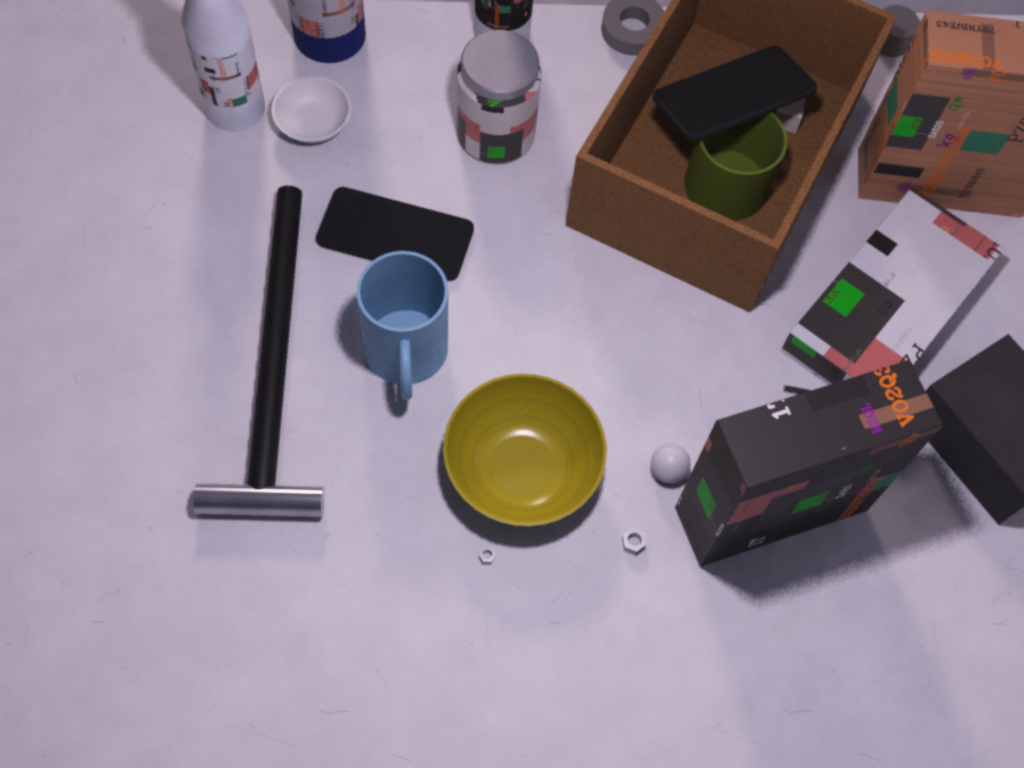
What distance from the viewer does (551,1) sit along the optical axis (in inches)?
88.05

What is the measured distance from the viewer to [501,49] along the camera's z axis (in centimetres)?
123.5

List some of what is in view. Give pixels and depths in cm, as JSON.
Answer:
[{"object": "mug", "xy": [737, 154], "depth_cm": 133.0}, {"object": "ball", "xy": [670, 463], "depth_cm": 115.6}]

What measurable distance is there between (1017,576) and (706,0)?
0.655 metres

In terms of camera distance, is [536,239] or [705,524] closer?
[705,524]

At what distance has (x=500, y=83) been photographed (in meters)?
1.218

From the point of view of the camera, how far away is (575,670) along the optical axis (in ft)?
3.640

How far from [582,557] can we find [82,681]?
1.425ft

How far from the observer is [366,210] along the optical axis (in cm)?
128.1

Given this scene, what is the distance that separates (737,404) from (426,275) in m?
0.314

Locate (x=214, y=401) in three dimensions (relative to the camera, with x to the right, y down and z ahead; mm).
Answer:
(-272, 16, 1198)

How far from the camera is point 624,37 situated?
1.371 m

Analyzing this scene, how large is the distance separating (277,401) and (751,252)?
1.466 ft

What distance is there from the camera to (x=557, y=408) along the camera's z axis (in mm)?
1185

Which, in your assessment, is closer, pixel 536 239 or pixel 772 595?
pixel 772 595

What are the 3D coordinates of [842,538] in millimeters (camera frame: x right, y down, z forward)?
(296, 138, 1170)

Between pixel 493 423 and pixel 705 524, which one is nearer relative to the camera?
pixel 705 524

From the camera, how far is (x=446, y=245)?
126.8cm
